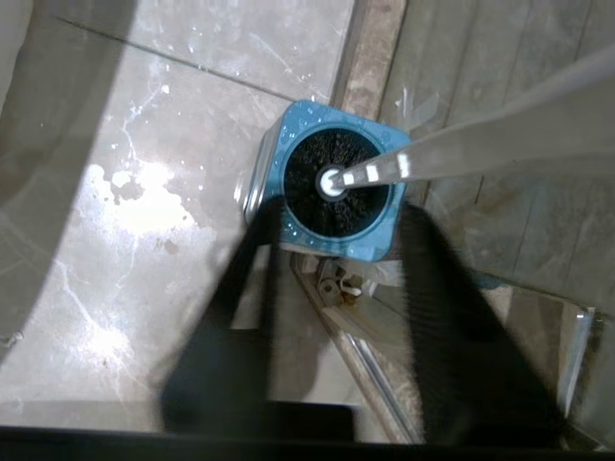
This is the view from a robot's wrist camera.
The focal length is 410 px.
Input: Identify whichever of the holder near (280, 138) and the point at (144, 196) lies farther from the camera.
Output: I think the point at (144, 196).
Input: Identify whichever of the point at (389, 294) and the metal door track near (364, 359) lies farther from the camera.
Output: I think the metal door track near (364, 359).
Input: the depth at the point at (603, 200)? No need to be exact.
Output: Estimated at 56 cm.
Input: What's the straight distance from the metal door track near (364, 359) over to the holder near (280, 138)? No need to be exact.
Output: Approximately 29 cm.
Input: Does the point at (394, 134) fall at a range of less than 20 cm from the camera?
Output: No
